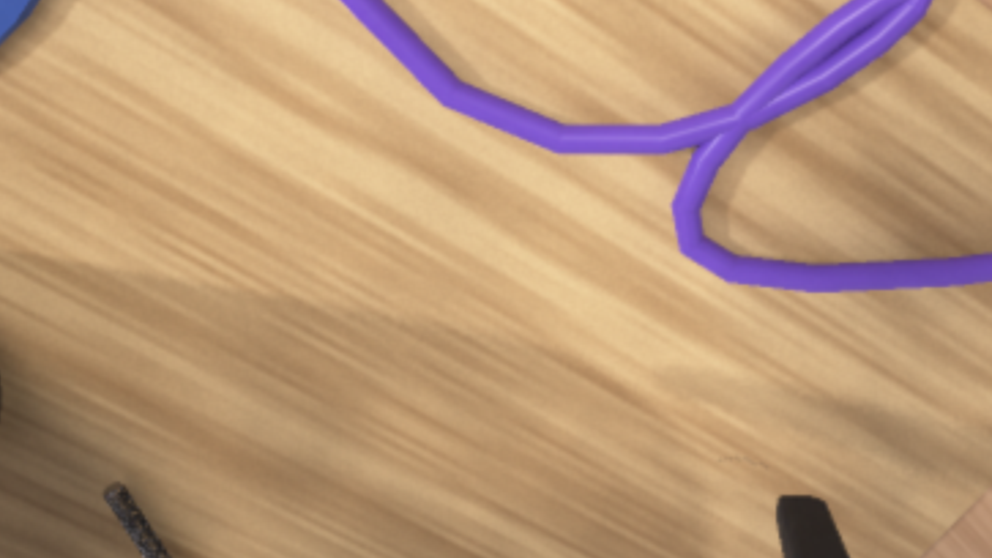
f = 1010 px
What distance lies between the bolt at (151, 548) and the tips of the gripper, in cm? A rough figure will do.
Around 11 centimetres, I'd say.
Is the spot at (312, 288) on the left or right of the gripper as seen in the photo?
Left.
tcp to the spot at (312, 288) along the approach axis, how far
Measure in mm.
It's 66 millimetres.
